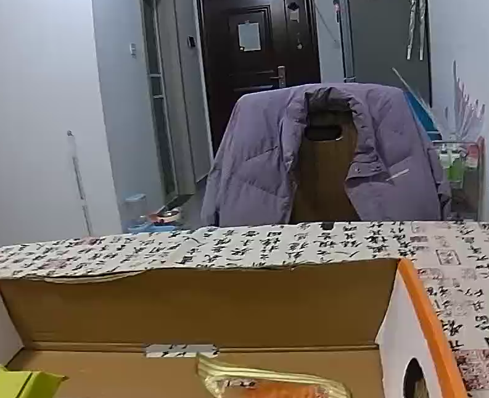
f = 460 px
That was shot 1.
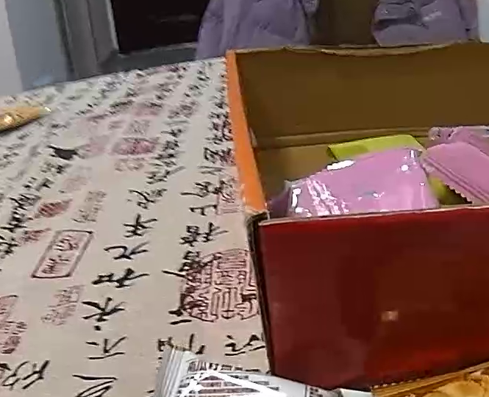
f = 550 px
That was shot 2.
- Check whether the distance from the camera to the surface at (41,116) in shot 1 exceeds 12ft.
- No
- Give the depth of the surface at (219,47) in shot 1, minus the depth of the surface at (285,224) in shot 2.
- 14.8ft
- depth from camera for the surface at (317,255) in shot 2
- 0.5ft
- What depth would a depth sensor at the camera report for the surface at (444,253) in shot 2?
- 0.5ft
